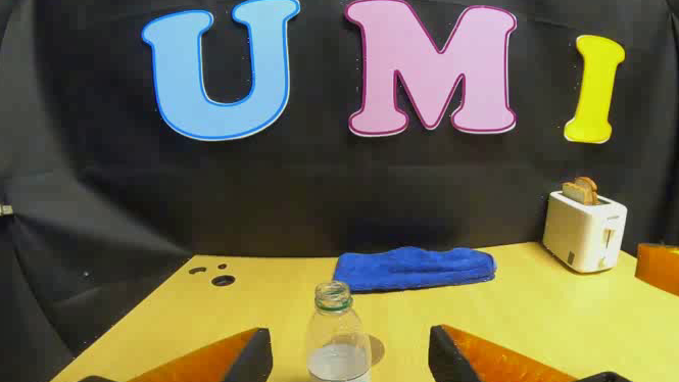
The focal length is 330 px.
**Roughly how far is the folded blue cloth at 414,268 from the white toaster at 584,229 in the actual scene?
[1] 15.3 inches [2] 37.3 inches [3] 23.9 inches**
1

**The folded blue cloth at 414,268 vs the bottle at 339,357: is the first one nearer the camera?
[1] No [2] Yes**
1

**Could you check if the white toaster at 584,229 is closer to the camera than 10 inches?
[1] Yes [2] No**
2

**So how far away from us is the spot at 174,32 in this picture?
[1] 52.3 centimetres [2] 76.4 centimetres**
1

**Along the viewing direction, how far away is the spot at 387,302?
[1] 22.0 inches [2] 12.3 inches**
1

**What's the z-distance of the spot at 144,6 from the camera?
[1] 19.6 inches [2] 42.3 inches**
1

